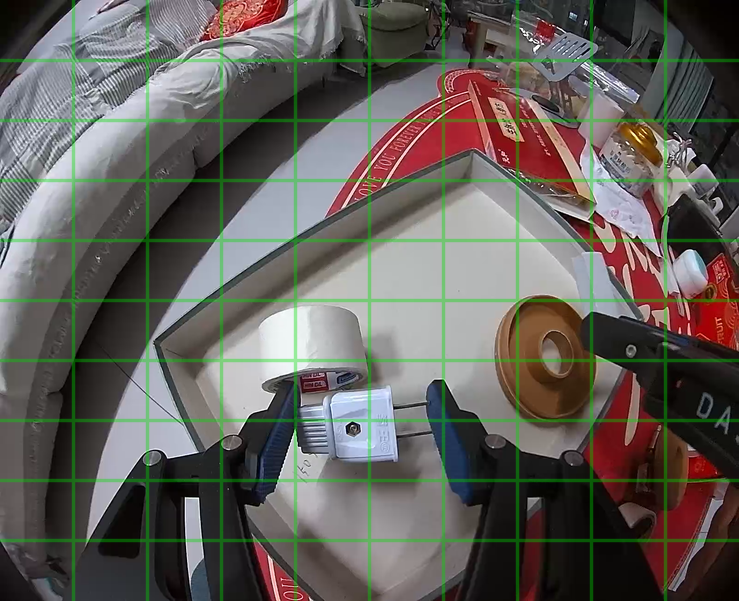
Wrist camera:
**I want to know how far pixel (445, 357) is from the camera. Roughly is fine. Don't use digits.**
sixteen centimetres

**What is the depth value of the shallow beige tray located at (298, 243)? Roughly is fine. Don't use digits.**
sixteen centimetres

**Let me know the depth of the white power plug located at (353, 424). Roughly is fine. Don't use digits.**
eleven centimetres

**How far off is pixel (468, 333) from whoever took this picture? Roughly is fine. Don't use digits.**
seventeen centimetres

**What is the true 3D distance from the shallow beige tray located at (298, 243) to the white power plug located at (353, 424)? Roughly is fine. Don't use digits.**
eleven centimetres

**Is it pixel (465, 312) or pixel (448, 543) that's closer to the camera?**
pixel (448, 543)

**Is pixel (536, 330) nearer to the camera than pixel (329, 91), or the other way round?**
pixel (536, 330)

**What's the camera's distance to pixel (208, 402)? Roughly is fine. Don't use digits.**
fifteen centimetres

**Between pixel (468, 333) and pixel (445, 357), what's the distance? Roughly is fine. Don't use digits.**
two centimetres

